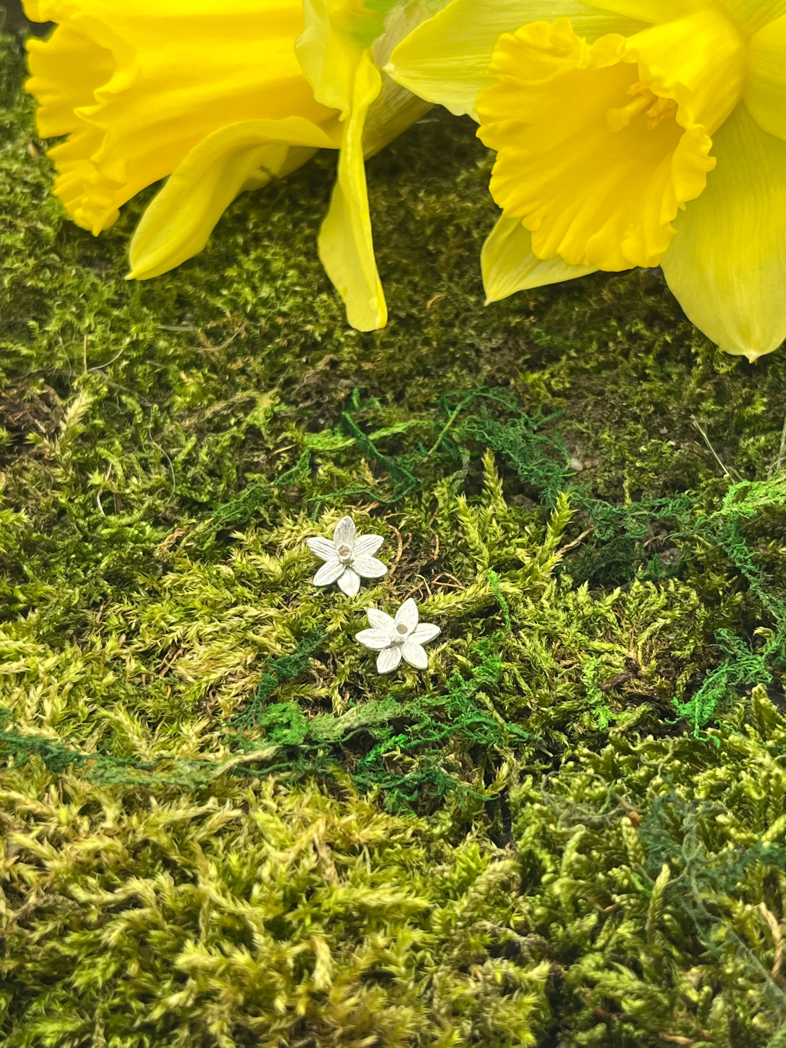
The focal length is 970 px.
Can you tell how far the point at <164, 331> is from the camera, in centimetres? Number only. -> 14.4
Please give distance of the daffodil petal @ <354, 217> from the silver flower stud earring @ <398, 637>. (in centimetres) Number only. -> 5.6
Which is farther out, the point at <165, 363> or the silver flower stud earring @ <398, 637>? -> point at <165, 363>
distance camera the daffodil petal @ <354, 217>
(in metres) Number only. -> 0.129
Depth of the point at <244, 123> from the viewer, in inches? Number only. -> 5.1
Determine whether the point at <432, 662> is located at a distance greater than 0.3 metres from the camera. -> no
